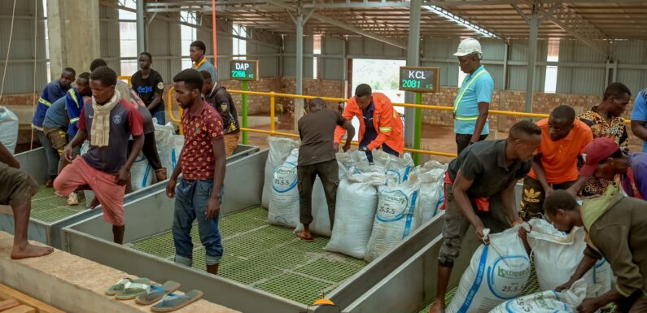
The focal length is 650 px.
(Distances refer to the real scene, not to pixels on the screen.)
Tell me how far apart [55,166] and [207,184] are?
4.14 meters

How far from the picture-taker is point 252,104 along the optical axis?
30359 mm

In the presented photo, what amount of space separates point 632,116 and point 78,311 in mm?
4417

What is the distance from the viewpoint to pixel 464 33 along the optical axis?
80.0 ft

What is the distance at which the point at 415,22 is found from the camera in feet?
42.5

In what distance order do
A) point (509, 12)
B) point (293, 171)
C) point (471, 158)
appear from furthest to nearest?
point (509, 12) → point (293, 171) → point (471, 158)

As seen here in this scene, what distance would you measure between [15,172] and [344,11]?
66.9 ft

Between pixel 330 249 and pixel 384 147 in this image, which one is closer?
pixel 330 249

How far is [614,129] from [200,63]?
4467mm

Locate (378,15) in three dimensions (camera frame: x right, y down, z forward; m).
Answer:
(1.96, -5.10, 23.50)

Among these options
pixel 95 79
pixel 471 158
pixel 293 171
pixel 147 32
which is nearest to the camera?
pixel 471 158

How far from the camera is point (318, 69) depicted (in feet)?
99.3

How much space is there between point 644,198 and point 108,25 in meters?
23.0

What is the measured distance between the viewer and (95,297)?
13.0 ft

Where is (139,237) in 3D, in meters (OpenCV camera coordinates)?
(-1.77, 0.78, 6.29)

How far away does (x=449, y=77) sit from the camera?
2662cm

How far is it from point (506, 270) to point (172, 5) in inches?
871

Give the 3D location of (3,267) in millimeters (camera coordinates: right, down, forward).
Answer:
(-2264, 789, 4617)

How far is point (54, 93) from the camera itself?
791cm

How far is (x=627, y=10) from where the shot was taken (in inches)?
701

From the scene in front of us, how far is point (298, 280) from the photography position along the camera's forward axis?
5375 millimetres

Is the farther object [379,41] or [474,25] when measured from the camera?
[379,41]

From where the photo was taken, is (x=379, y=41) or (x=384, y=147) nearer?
(x=384, y=147)
